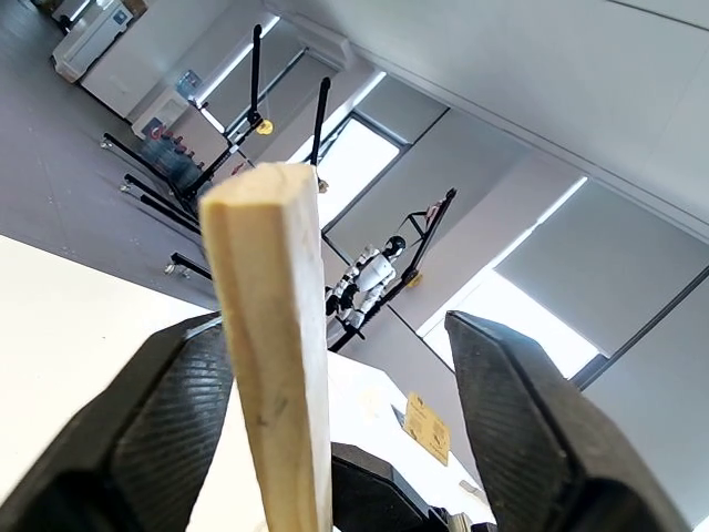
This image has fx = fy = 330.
Prompt: whether pixel [283, 504] is farther from the viewer than pixel [59, 377]
(Y/N)
Response: N.

Prompt: whether pixel [72, 366] is farther from the viewer than pixel [659, 124]
(Y/N)
Response: N.

Prompt: whether pixel [76, 333] is farther from the viewer than pixel [258, 245]
(Y/N)
Response: Y.

Prompt: How far into the scene is pixel [23, 397], counting from the camera? Tell me briefly.
Response: The distance between the lens and pixel [23, 397] is 255mm.

Prompt: Report the point-to-point distance between pixel [258, 245] and pixel [659, 124]. Tell me briefly.
Response: The distance of pixel [258, 245] from pixel [659, 124] is about 2492mm.

